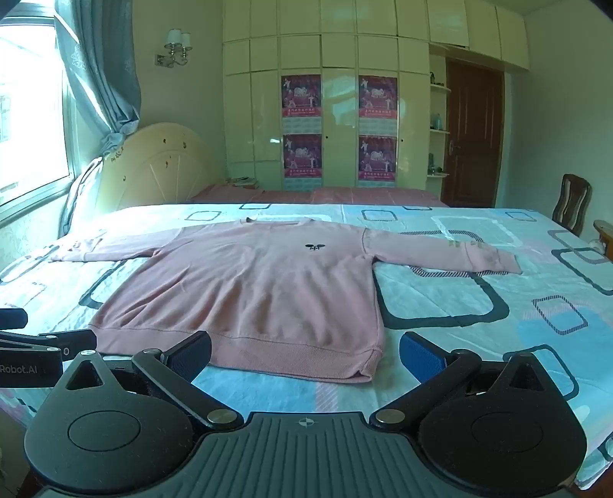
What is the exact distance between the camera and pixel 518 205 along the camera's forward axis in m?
2.65

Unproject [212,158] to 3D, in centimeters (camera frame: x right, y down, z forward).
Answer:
(-85.3, -96.7, 238.2)

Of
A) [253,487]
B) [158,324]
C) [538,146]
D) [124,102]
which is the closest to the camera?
[253,487]

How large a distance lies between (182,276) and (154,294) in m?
0.08

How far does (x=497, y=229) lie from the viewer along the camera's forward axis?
71.4cm

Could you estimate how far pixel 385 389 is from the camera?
0.28 metres

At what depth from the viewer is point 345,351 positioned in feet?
1.10

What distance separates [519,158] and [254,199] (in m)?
3.04

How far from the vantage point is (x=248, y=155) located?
266.6 cm

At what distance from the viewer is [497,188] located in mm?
2926

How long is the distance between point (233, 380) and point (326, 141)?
8.551ft

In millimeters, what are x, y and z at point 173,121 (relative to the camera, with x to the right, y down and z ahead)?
(-956, -1030, 1709)

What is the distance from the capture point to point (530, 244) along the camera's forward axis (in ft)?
2.00

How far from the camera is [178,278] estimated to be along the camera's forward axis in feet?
1.65

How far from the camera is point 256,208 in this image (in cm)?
94.5

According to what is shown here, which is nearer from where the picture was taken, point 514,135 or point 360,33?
point 360,33

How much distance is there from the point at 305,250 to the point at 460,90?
3208mm

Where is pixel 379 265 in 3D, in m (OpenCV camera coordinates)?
(0.142, 0.001, 0.550)

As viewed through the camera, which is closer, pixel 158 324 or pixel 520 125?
pixel 158 324

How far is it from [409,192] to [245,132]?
164.8 cm

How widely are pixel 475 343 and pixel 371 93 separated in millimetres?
2613

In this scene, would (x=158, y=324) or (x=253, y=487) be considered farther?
(x=158, y=324)

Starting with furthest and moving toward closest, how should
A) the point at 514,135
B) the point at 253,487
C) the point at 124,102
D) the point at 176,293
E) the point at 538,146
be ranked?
the point at 514,135 → the point at 538,146 → the point at 124,102 → the point at 176,293 → the point at 253,487
